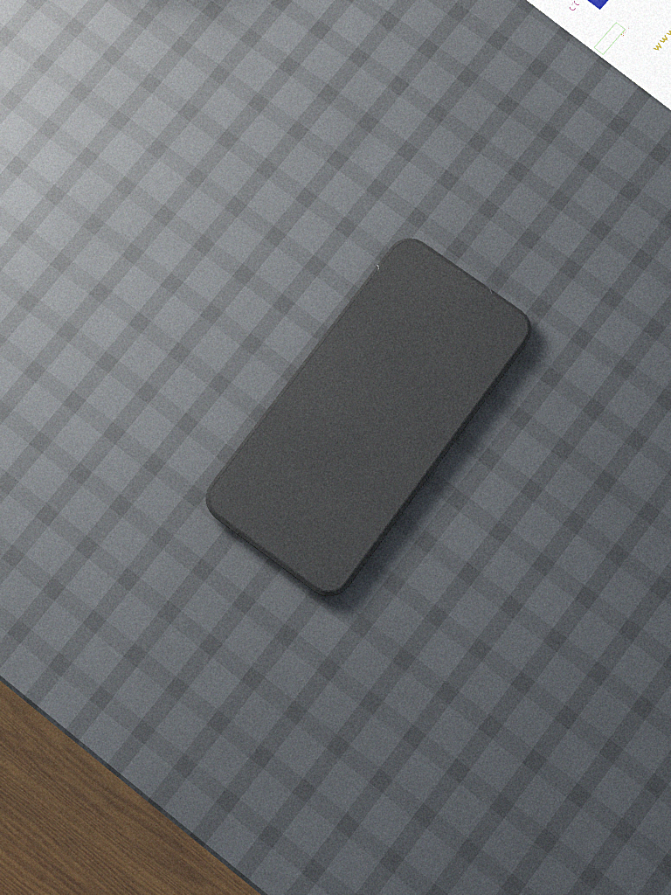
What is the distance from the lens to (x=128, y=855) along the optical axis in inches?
48.15

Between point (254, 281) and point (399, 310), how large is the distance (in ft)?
0.210

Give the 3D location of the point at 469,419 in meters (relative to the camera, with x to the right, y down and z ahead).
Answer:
(0.055, -0.012, 0.548)

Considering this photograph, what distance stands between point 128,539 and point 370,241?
16.2 centimetres

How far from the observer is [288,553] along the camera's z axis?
53.8 centimetres

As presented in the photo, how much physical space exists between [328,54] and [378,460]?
184 mm

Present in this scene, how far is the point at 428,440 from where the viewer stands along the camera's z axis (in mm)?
545

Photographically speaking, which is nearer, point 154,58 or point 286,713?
point 286,713

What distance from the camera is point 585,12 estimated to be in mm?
587

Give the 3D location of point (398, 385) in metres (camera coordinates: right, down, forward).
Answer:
(0.026, -0.025, 0.550)

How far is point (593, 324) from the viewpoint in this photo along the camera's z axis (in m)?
0.562

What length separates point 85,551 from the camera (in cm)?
54.8

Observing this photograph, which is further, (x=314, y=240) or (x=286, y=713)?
(x=314, y=240)

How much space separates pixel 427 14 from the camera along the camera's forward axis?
0.589m

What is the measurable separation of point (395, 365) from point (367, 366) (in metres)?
0.012

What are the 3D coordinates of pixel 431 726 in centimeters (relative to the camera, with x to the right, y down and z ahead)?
(3.8, 11.2, 53.3)

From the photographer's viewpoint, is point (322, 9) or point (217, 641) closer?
point (217, 641)

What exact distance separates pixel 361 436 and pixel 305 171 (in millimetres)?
121

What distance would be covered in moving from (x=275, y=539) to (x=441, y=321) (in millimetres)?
114

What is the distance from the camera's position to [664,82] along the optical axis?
0.581 m

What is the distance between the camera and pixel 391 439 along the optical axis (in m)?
0.546
